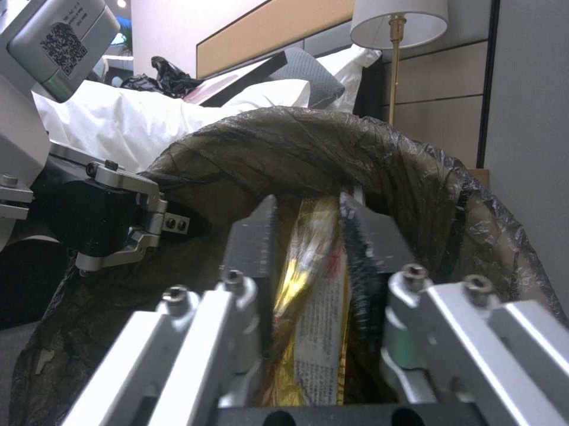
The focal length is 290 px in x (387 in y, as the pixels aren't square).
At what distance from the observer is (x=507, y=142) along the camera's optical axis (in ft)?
2.731

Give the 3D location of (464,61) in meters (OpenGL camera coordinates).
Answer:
(0.562, 0.351, -0.890)

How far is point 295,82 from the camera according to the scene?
73.2cm

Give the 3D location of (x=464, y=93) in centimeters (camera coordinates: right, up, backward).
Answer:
(56.8, 28.0, -89.9)

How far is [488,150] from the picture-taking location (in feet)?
2.863

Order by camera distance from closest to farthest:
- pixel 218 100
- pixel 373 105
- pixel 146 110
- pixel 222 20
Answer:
pixel 146 110
pixel 218 100
pixel 373 105
pixel 222 20

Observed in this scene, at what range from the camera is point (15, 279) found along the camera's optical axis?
437 mm

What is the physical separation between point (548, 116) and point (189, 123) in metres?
0.916

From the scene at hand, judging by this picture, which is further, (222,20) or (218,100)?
(222,20)

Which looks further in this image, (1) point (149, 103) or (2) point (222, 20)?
(2) point (222, 20)

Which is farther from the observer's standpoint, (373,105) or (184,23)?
(184,23)

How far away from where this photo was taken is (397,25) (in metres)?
0.879

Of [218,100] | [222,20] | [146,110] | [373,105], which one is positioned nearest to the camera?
[146,110]

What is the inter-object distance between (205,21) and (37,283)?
6.369 feet

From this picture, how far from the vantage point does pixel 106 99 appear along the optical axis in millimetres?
507

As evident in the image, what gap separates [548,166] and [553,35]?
253mm

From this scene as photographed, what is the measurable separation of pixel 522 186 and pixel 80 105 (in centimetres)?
108.4

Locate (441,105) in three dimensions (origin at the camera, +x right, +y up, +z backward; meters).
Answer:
(0.521, 0.265, -0.953)

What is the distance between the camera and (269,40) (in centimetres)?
157.0

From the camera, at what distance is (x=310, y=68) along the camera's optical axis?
91.4 cm

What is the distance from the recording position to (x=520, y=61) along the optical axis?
790 millimetres

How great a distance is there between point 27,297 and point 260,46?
1.456m

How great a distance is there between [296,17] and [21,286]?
134.1 cm
